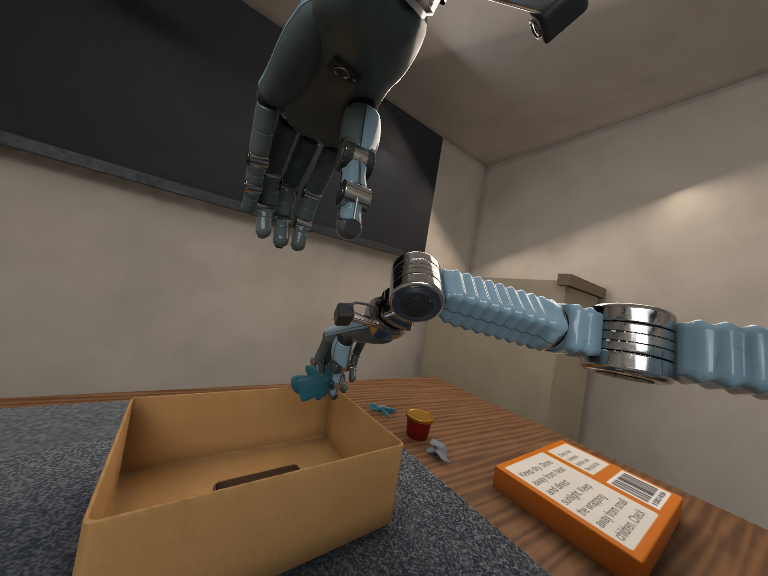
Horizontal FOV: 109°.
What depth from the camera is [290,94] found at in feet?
0.65

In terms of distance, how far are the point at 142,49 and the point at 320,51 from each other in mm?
1554

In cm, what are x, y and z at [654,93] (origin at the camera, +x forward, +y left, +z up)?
(150.2, -147.7, 106.2)

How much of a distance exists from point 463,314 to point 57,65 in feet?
5.41

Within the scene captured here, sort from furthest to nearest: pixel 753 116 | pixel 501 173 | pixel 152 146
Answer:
pixel 501 173 → pixel 753 116 → pixel 152 146

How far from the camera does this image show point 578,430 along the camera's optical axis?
1644mm

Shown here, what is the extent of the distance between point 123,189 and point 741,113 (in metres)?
2.89

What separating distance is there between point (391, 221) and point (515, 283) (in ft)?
2.88

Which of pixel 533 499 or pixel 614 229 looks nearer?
pixel 533 499

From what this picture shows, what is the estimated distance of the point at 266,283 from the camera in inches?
60.02

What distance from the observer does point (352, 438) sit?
613 millimetres

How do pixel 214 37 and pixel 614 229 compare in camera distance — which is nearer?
pixel 214 37

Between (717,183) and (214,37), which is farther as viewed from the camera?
(717,183)

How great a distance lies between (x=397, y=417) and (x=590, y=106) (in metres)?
2.08

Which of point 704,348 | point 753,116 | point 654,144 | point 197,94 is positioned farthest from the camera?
point 654,144

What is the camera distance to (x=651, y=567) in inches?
18.66

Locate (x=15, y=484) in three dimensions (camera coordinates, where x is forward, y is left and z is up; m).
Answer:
(0.440, 0.590, -0.314)

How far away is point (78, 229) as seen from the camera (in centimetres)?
110.4

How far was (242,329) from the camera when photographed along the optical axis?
57.94 inches

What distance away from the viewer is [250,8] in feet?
4.31

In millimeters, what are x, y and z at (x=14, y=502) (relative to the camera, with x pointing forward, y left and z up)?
(410, 551, -320)

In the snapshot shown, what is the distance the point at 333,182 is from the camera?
161.2 cm

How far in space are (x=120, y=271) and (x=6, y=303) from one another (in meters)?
0.33
